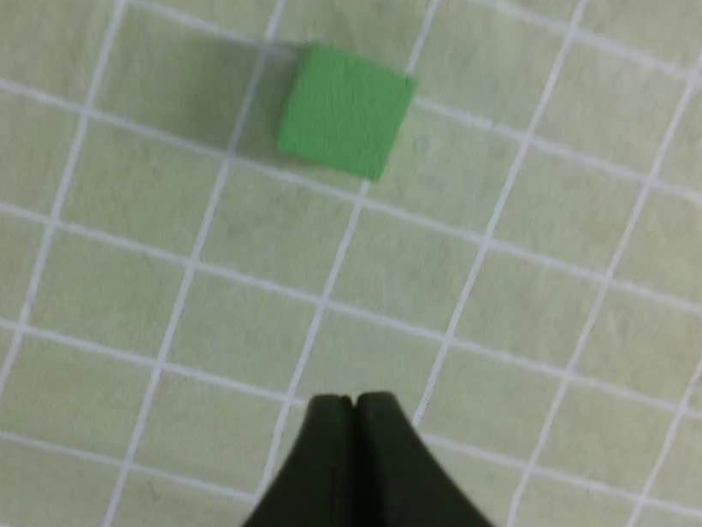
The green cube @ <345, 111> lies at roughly 22.7 centimeters from the camera.
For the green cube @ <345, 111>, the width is 3.4 centimeters.
